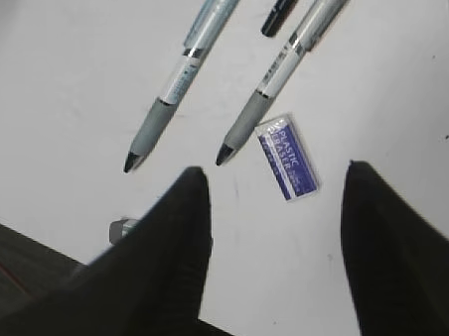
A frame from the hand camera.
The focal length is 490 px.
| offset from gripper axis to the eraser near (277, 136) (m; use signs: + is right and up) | (0.003, -0.060) |
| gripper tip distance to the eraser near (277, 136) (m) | 0.156 |
